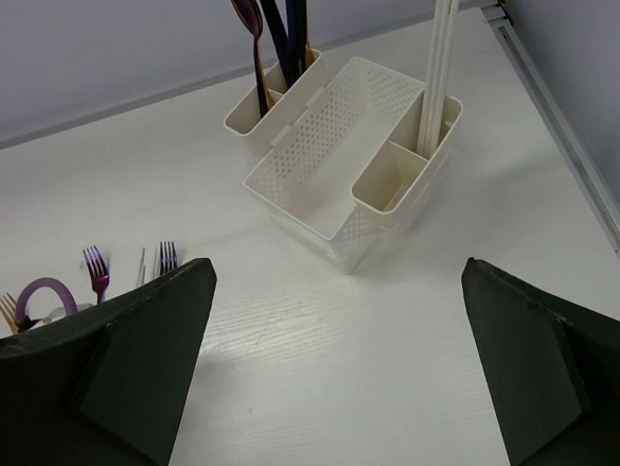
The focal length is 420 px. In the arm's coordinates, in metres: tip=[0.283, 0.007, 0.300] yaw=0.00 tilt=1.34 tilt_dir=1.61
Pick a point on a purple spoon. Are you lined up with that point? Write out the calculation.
Purple spoon: at (246, 10)
Where the gripper would land if lowered straight down: (399, 370)
Offset right in the picture ≈ -0.110 m
Offset up in the picture ≈ 0.306 m
Picture right, in the arm's axes = (cos(yaw), sin(yaw)) = (cos(0.00), sin(0.00)) = (1.000, 0.000)
Picture up, in the arm's axes = (-sin(yaw), cos(yaw)) = (0.000, 1.000)
Move = offset right * picture right + offset up * picture up = -0.110 * (1.000, 0.000) + 0.306 * (0.000, 1.000) = (-0.110, 0.306) m
New position = tip + move = (0.283, 0.007) + (-0.110, 0.306) = (0.173, 0.313) m
Length of the move = sqrt((-0.110)^2 + 0.306^2) = 0.325 m
Lined up (within 0.02 m)? 0.325 >= 0.02, so no
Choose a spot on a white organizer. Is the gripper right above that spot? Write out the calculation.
White organizer: at (314, 211)
Where the gripper would land if lowered straight down: (399, 370)
Offset right in the picture ≈ -0.089 m
Offset up in the picture ≈ 0.183 m
Picture right, in the arm's axes = (cos(yaw), sin(yaw)) = (cos(0.00), sin(0.00)) = (1.000, 0.000)
Picture up, in the arm's axes = (-sin(yaw), cos(yaw)) = (0.000, 1.000)
Move = offset right * picture right + offset up * picture up = -0.089 * (1.000, 0.000) + 0.183 * (0.000, 1.000) = (-0.089, 0.183) m
New position = tip + move = (0.283, 0.007) + (-0.089, 0.183) = (0.194, 0.190) m
Length of the move = sqrt((-0.089)^2 + 0.183^2) = 0.203 m
Lined up (within 0.02 m)? 0.203 >= 0.02, so no
